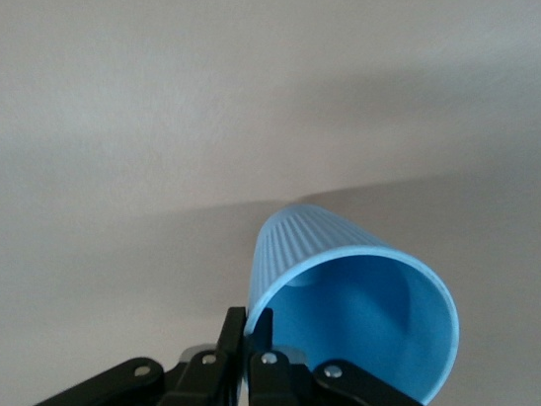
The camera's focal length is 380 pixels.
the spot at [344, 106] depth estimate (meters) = 0.25
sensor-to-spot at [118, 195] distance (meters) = 0.27
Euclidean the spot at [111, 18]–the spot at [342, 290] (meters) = 0.23
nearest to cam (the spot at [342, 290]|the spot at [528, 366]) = spot at [342, 290]
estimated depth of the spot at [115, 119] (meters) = 0.26
